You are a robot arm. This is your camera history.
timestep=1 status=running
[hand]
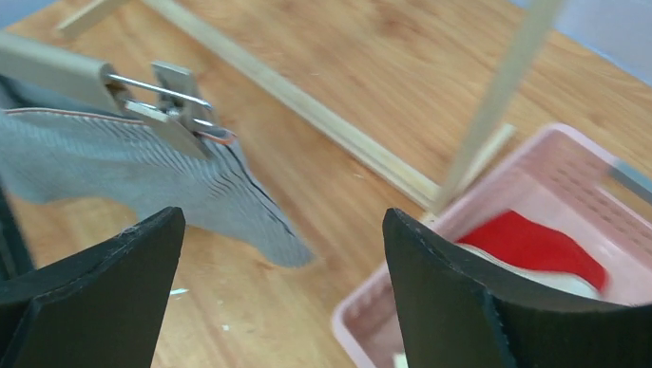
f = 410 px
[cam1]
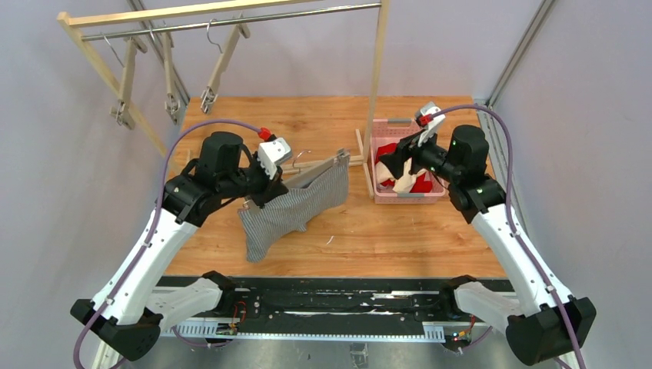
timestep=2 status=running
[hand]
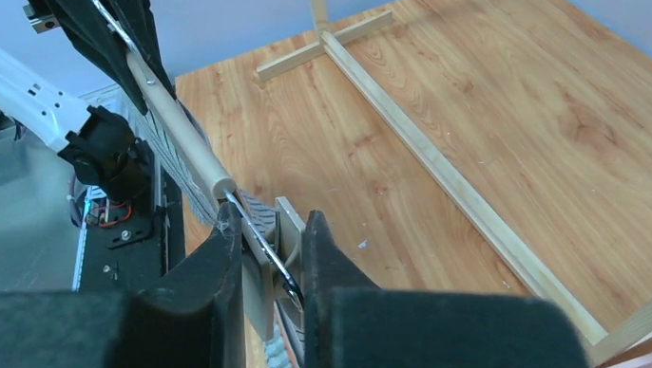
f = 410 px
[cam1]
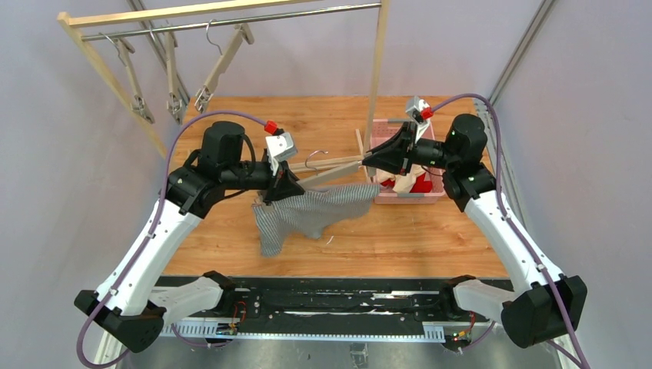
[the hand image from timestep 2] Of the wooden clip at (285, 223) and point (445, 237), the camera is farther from point (445, 237).
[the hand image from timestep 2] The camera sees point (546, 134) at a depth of 0.549 m.
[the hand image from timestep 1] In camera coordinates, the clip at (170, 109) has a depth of 0.172 m.
